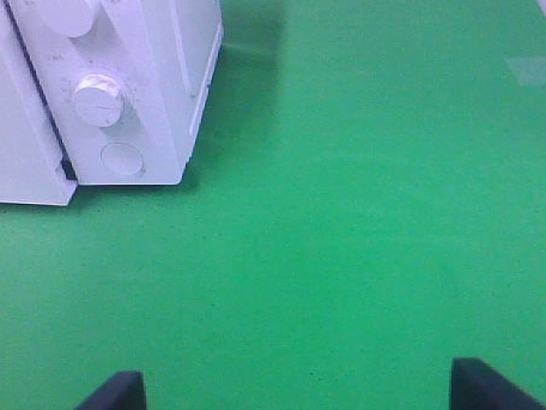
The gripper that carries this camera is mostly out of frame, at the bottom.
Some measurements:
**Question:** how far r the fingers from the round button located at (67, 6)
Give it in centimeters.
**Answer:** 36.8cm

